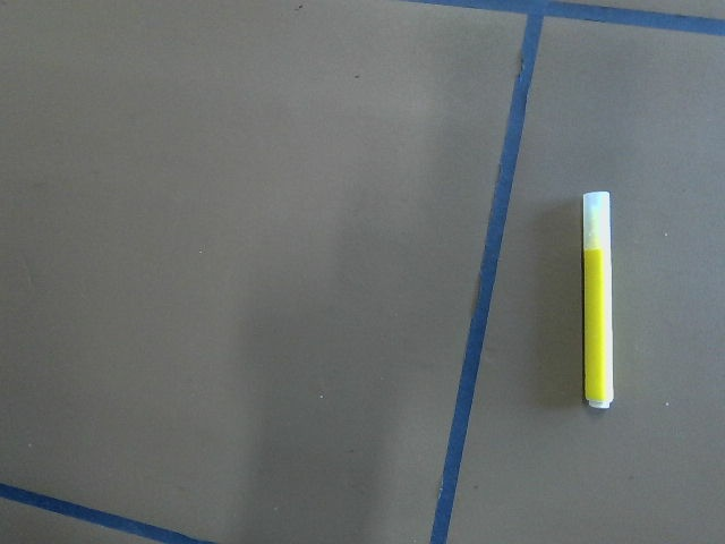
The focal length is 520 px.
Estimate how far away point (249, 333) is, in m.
0.361
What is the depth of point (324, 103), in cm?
35.9
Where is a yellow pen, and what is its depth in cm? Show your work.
Position in the image: (597, 227)
Endpoints: (595, 192), (599, 407)
Size in the image = sqrt((599 - 595)**2 + (407 - 192)**2) = 215 px
Actual size ~ 13.2 cm
Distance from the camera = focal length * actual size / size in the image = 520 * 13.2 / 215 = 31.9 cm
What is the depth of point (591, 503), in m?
0.327
